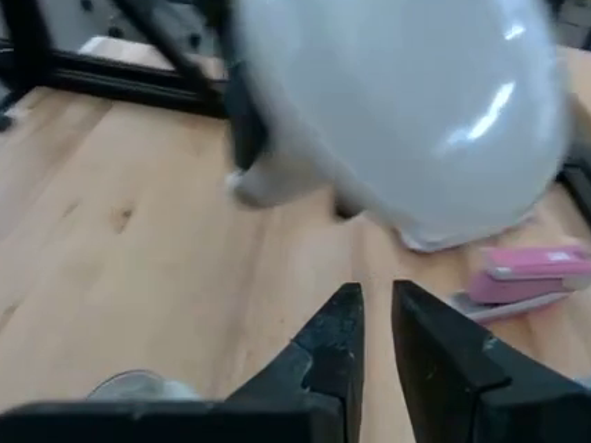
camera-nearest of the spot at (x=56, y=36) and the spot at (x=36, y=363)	the spot at (x=36, y=363)
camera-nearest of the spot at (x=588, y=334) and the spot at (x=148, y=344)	the spot at (x=148, y=344)
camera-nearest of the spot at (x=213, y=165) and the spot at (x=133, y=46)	the spot at (x=213, y=165)
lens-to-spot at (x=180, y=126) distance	58.1 cm
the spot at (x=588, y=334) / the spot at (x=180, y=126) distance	50.7 cm
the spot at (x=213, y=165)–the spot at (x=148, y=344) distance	24.2 cm
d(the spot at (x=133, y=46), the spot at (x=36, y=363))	53.8 cm
